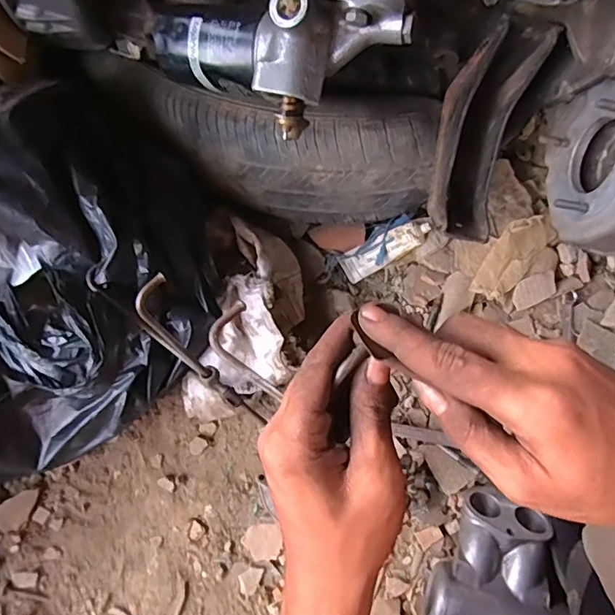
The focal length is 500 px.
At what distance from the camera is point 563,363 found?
21.8cm

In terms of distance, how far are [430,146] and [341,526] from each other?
473 millimetres

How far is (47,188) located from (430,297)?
46.9 cm

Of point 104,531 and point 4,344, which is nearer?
point 4,344

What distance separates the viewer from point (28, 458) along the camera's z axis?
1.939 ft

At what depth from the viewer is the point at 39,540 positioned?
0.619 meters

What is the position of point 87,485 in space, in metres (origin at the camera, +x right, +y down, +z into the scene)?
(-0.273, 0.221, 0.638)

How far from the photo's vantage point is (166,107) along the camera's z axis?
0.580 m

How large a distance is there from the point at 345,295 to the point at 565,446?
0.492m

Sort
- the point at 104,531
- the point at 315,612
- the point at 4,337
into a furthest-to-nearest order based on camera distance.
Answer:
the point at 104,531
the point at 4,337
the point at 315,612

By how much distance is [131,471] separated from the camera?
0.643 m

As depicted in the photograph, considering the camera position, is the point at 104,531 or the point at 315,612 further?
the point at 104,531

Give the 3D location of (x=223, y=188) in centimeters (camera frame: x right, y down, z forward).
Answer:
(-10.3, -14.7, 62.5)

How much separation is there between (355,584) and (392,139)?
0.466 m

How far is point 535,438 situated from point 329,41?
1.196 ft

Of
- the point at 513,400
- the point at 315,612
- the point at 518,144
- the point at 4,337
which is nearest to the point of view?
the point at 513,400

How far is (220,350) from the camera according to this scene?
12.19 inches

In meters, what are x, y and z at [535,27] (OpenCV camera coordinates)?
(0.213, -0.262, 0.462)

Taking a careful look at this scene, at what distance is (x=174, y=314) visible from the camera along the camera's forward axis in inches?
22.82

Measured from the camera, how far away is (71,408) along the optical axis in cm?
57.8

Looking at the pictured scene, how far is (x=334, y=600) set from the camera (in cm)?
23.6

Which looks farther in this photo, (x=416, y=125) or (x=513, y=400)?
(x=416, y=125)

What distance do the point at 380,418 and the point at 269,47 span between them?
1.093 feet
